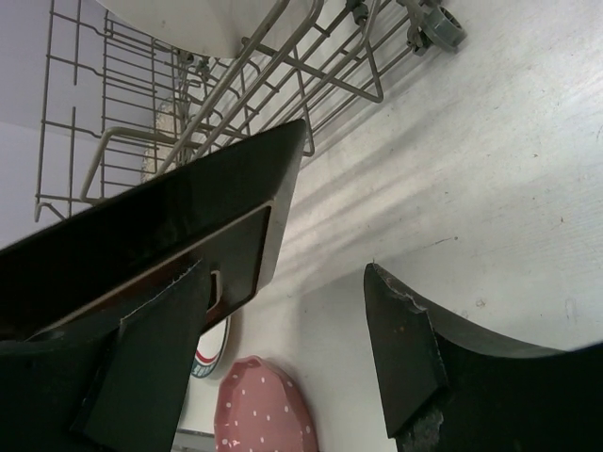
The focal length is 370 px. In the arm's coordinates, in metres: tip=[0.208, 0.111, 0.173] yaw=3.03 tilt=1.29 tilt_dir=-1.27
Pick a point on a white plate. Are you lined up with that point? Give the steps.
White plate: at (205, 27)
Where the gripper would land if it went straight down: (488, 285)
Error right in the image ≈ -0.046 m
Error up in the image ≈ 0.132 m
Image right, in the arm's axes = (cos(yaw), sin(yaw)) = (cos(3.03), sin(3.03)) = (-0.994, 0.111)
Image up, in the arm's axes = (-sin(yaw), cos(yaw)) = (-0.111, -0.994)
Move = error right × image right + error up × image up = -0.046 × (-0.994, 0.111) + 0.132 × (-0.111, -0.994) = (0.031, -0.136) m
Goal = tip + move = (0.208, 0.111) + (0.031, -0.136) = (0.239, -0.025) m
Distance to move = √(0.031² + (-0.136)²) = 0.139 m
Lined up (within 0.02 m)? 0.139 ≥ 0.02, so no
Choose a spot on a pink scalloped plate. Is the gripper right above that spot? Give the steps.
Pink scalloped plate: at (262, 414)
Where the gripper would land if it went straight down: (488, 285)
Error right in the image ≈ -0.265 m
Error up in the image ≈ -0.140 m
Image right, in the arm's axes = (cos(yaw), sin(yaw)) = (cos(3.03), sin(3.03)) = (-0.994, 0.111)
Image up, in the arm's axes = (-sin(yaw), cos(yaw)) = (-0.111, -0.994)
Move = error right × image right + error up × image up = -0.265 × (-0.994, 0.111) + (-0.140) × (-0.111, -0.994) = (0.279, 0.110) m
Goal = tip + move = (0.208, 0.111) + (0.279, 0.110) = (0.487, 0.221) m
Distance to move = √(0.279² + 0.110²) = 0.300 m
Lined up (within 0.02 m)? 0.300 ≥ 0.02, so no
